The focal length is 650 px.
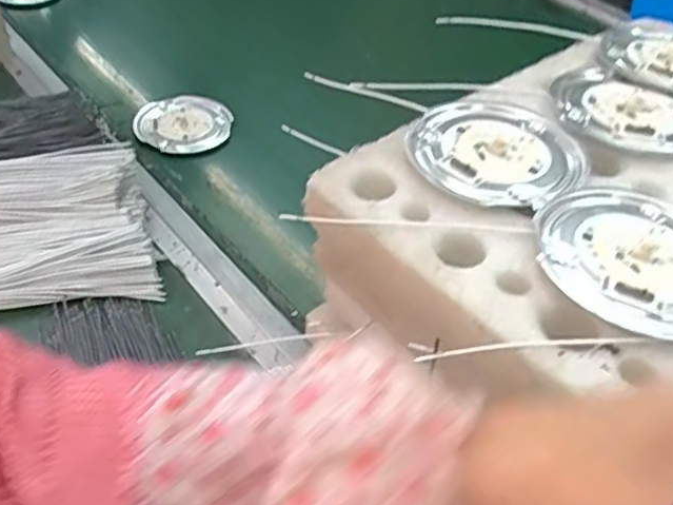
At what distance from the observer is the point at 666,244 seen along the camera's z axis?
0.357m

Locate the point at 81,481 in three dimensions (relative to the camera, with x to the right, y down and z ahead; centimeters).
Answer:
(-9.4, 8.5, 23.1)

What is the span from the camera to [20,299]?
516 millimetres

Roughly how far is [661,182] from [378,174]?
16.6 centimetres

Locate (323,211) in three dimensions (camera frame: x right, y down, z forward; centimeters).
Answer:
(-0.8, -2.4, 38.5)

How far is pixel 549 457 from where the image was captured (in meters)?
0.196

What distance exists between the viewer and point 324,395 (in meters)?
0.205

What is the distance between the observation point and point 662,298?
0.326 m

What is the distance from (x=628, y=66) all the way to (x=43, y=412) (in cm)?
45.9

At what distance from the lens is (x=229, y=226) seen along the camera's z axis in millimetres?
630

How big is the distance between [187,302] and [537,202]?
0.296 meters

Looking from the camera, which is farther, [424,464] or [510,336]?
[510,336]

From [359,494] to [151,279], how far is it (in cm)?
38.0

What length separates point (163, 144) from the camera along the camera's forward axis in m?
0.704

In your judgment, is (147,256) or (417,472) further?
(147,256)

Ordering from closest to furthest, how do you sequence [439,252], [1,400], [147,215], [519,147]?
[1,400]
[439,252]
[519,147]
[147,215]

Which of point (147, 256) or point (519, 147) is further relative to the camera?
point (147, 256)

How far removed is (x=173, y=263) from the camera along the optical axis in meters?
0.572

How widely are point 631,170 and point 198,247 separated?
34.7 cm

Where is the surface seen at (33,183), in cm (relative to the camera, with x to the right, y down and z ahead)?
(-27.2, -6.2, 56.9)

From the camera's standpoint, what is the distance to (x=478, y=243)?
366 mm

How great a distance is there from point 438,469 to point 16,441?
0.524 feet

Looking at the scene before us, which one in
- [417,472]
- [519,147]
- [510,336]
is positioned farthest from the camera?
[519,147]
